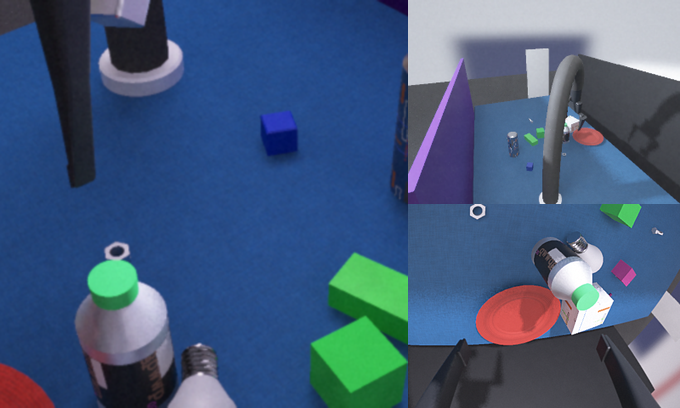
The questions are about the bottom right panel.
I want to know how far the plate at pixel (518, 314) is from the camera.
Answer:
It's 31.3cm away.
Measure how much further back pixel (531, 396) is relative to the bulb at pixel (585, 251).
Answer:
Pixel (531, 396) is farther by 28.5cm.
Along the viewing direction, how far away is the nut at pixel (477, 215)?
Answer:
I'd say 15.3cm.
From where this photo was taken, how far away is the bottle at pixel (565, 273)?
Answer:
Somewhere near 16.4cm.
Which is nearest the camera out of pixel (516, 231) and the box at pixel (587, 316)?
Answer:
Pixel (516, 231) is nearer.
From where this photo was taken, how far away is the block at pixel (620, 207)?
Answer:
I'd estimate 17.3cm.
